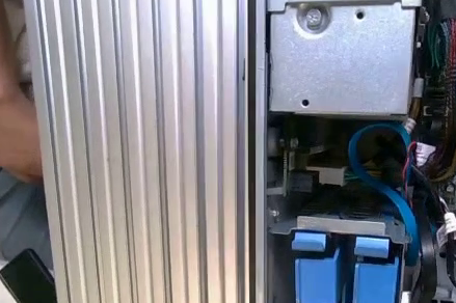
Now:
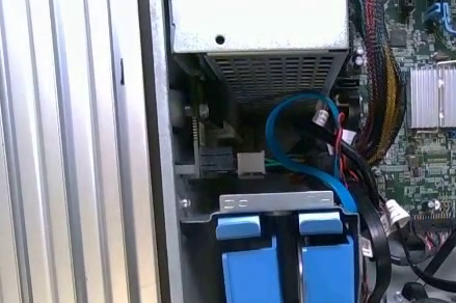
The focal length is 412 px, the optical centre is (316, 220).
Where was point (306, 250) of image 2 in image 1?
[359, 266]
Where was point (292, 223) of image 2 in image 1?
[352, 240]
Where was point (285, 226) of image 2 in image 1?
[348, 240]
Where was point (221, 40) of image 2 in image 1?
[306, 103]
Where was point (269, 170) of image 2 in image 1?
[348, 181]
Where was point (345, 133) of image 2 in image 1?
[423, 149]
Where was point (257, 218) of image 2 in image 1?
[324, 236]
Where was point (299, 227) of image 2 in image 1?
[355, 248]
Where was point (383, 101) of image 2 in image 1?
out of view
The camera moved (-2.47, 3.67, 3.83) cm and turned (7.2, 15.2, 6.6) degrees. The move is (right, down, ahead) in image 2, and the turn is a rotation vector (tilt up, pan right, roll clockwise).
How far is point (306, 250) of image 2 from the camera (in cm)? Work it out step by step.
Match in image 1: (359, 266)
Lens distortion: small
Corrected for the turn = (359, 266) rotated by (-7.2, -15.2, -6.6) degrees = (257, 321)
Disparity in y = 321 - 250 = 71 px
Pixels from centre = 321 - 220 = 101 px
Depth = (focal length * move down - pixels from centre * move ahead) / disparity = (412 * 3.67 - 101 * 3.83) / 71 = (1512.04 - 386.83) / 71 = 1125.21 / 71 = 15.8 cm
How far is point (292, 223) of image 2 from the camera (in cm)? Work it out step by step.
Match in image 1: (352, 240)
Lens distortion: small
Corrected for the turn = (352, 240) rotated by (-7.2, -15.2, -6.6) degrees = (247, 295)
Disparity in y = 295 - 223 = 72 px
Pixels from centre = 295 - 220 = 75 px
Depth = (focal length * move down - pixels from centre * move ahead) / disparity = (412 * 3.67 - 75 * 3.83) / 72 = (1512.04 - 287.25) / 72 = 1224.79 / 72 = 17.0 cm
